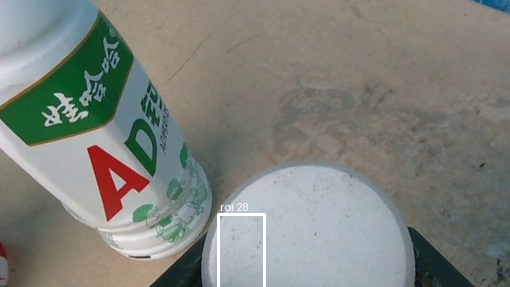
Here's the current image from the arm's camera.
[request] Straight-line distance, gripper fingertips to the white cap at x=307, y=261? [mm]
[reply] 27 mm.
